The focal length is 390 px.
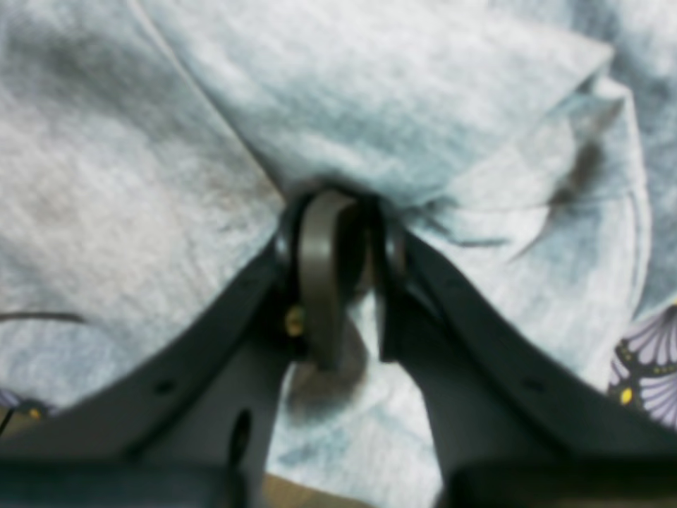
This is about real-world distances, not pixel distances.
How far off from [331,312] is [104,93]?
0.262ft

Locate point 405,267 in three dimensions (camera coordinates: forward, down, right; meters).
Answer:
(0.087, 0.003, 0.015)

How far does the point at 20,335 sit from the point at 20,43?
7.8 cm

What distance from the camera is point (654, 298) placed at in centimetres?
11.7

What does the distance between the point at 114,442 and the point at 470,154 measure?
0.097m

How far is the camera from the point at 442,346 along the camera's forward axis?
0.234ft

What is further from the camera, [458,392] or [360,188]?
[360,188]

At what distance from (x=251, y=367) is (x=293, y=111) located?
63 mm

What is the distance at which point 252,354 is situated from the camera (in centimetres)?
7.3

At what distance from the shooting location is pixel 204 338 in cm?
6.9

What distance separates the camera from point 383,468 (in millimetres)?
122

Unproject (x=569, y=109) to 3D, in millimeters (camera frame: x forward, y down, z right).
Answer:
(105, -40, 65)

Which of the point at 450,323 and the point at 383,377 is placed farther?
the point at 383,377

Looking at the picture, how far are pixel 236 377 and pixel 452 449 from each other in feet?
0.150

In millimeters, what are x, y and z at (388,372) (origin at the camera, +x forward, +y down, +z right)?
(117, 36, 15)

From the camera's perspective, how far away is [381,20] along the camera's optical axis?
95 millimetres

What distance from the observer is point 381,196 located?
10.4 cm

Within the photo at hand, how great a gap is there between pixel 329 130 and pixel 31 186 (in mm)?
78

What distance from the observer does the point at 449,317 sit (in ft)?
0.231

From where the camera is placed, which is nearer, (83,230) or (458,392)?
(458,392)

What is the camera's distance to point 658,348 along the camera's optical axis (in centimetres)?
12.3
